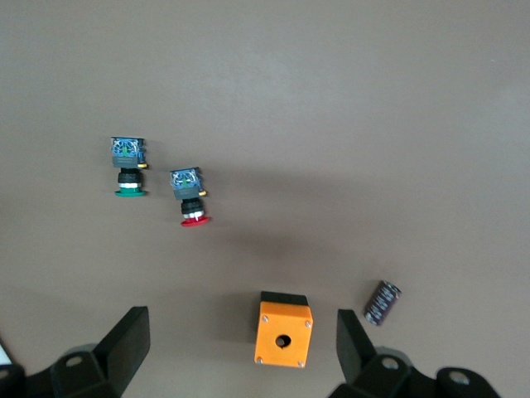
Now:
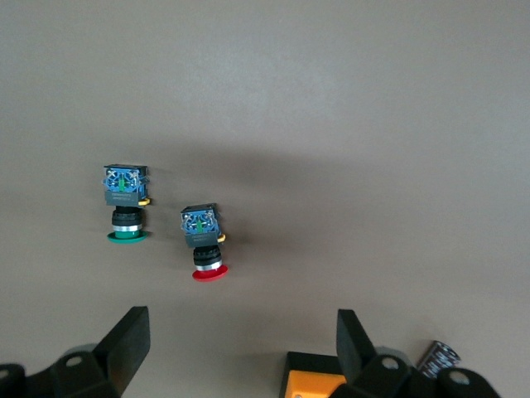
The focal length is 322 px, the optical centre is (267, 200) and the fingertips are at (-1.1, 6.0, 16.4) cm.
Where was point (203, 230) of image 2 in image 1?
[188, 186]
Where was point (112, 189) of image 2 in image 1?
[117, 155]
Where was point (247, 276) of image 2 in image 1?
[224, 226]
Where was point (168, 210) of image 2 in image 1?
[161, 173]
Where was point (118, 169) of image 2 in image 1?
[122, 139]
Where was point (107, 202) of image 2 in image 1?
[114, 165]
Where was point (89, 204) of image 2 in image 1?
[101, 169]
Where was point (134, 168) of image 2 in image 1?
[134, 139]
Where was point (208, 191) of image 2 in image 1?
[193, 159]
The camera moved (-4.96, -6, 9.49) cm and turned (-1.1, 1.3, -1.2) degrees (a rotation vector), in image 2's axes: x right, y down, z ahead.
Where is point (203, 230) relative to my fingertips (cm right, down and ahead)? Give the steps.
Match in image 1: (188, 186)
Lens distortion: small
Corrected for the turn = (188, 186) rotated by (1.1, -1.3, 1.2) degrees = (180, 178)
Disparity in y = 178 − 230 = -52 px
Pixels from centre = 178 − 200 = -22 px
Depth = (focal length × move down − pixels from centre × move ahead) / disparity = (322 × (-6) − (-22) × 9.49) / (-52) = (-1932 − (-208.78)) / (-52) = -1723.22 / (-52) = 33.1 cm
Right of the camera = (x − centre x) × depth / focal length = (203 − 267) × 33.1 / 322 = -6.6 cm
Down from the camera = (y − centre y) × depth / focal length = (230 − 200) × 33.1 / 322 = 3.1 cm
From the fingertips = (right, down, depth) − fingertips = (-6.6, 3.1, 33.1) − (-1.1, 6.0, 16.4) = (-5.5, -2.9, 16.7) cm
If I closed now, would that point be between the fingertips? no
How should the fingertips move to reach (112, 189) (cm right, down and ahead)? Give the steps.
Match in image 1: (117, 155)
Lens distortion: small
Corrected for the turn = (117, 155) rotated by (1.1, -1.3, 1.2) degrees = (109, 145)
Disparity in y = 145 − 189 = -44 px
Pixels from centre = 145 − 200 = -55 px
Depth = (focal length × move down − pixels from centre × move ahead) / disparity = (322 × (-6) − (-55) × 9.49) / (-44) = (-1932 − (-521.95)) / (-44) = -1410.05 / (-44) = 32.0 cm
Right of the camera = (x − centre x) × depth / focal length = (112 − 267) × 32.0 / 322 = -15.4 cm
Down from the camera = (y − centre y) × depth / focal length = (189 − 200) × 32.0 / 322 = -1.1 cm
From the fingertips = (right, down, depth) − fingertips = (-15.4, -1.1, 32.0) − (-1.1, 6.0, 16.4) = (-14.3, -7.1, 15.6) cm
If I closed now, would that point be between the fingertips? no
